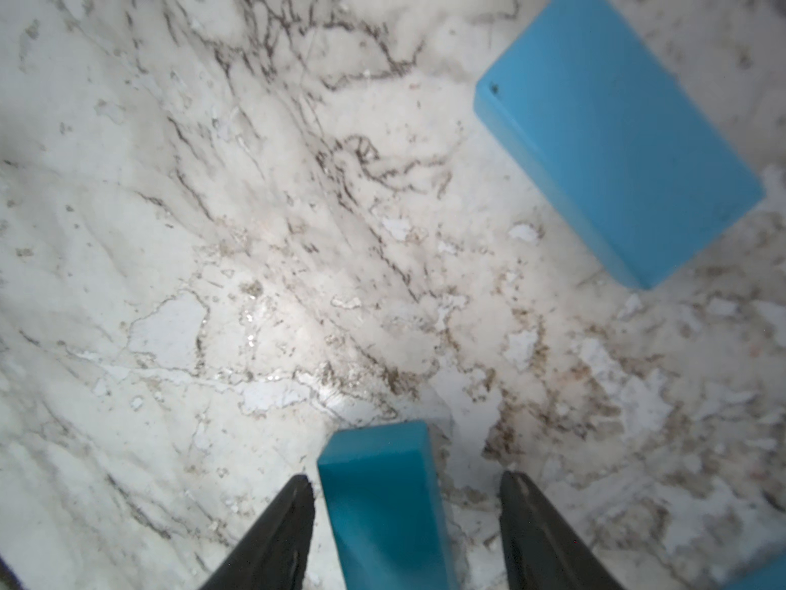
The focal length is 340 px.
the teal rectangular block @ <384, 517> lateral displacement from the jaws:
Left 0.4 cm
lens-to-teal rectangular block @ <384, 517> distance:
9.0 cm
